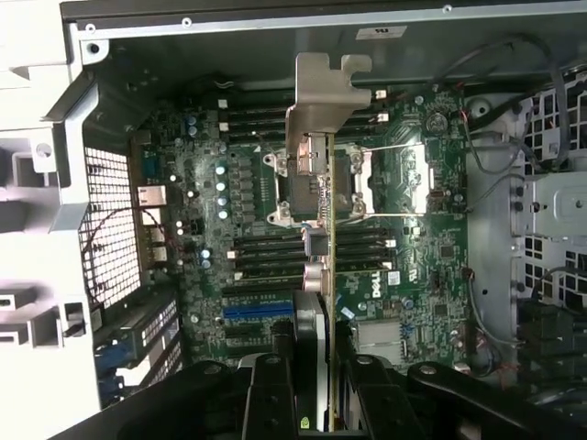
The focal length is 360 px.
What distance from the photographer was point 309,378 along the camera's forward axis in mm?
128

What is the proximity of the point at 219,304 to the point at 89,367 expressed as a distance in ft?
0.52

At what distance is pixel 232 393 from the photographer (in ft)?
0.32

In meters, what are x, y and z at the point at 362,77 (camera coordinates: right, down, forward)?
(0.063, -0.131, 0.320)

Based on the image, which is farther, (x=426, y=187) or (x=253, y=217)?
(x=253, y=217)

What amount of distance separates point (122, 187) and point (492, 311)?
377mm

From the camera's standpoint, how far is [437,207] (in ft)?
1.12

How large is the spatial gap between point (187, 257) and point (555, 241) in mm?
339

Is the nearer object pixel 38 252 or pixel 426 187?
pixel 426 187

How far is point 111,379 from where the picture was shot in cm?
23.7

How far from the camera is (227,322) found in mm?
354

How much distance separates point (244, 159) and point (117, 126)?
0.374 feet

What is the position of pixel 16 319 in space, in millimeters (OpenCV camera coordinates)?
(-279, 96, 361)

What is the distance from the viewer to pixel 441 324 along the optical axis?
0.36 metres

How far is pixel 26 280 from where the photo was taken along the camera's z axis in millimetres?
360

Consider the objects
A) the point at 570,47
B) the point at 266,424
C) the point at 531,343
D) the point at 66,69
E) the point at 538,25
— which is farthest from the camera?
the point at 531,343

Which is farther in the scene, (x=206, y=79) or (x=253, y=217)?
(x=253, y=217)

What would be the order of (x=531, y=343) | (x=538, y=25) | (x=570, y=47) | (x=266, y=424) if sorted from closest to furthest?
(x=266, y=424) → (x=538, y=25) → (x=570, y=47) → (x=531, y=343)

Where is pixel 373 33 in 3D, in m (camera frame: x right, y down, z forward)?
(0.052, -0.123, 0.230)

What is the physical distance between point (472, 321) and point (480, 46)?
0.25 m

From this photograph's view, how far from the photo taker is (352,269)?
0.34 metres

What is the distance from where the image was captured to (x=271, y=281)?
35.1 cm

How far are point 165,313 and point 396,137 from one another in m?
0.26
